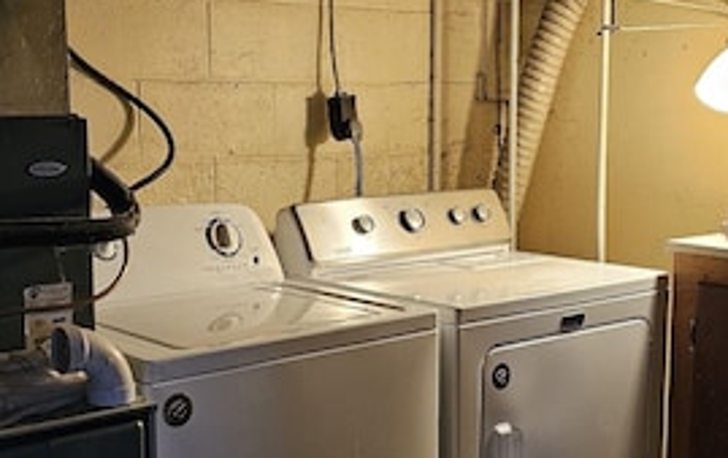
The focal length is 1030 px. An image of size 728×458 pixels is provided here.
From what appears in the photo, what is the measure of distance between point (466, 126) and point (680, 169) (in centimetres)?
74

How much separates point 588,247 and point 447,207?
2.29 ft

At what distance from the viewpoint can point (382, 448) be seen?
2196 mm

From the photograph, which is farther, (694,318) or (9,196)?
(694,318)

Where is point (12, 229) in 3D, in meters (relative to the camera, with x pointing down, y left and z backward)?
(0.00, 0.56, -1.66)

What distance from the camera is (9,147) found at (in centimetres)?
174

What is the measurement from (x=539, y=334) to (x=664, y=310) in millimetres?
482

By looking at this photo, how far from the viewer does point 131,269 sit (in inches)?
92.6

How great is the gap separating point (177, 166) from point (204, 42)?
0.35 metres

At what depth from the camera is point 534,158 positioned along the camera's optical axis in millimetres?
3486

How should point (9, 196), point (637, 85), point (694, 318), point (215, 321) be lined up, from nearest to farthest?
point (9, 196)
point (215, 321)
point (694, 318)
point (637, 85)

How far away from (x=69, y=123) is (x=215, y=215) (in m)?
0.76

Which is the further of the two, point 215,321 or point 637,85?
point 637,85

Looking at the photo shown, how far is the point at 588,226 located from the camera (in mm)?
3426

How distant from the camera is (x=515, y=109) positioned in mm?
3220

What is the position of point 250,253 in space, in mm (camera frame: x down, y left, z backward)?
(58, 280, -2554)

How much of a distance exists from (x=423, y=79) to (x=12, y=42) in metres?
1.72

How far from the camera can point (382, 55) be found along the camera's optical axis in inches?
128

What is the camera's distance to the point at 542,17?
327 centimetres

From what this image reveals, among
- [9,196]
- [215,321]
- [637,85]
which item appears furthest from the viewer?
[637,85]

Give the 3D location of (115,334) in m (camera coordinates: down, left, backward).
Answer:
(0.21, 0.49, -2.05)

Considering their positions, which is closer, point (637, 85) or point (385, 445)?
point (385, 445)

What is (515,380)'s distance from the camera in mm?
2410
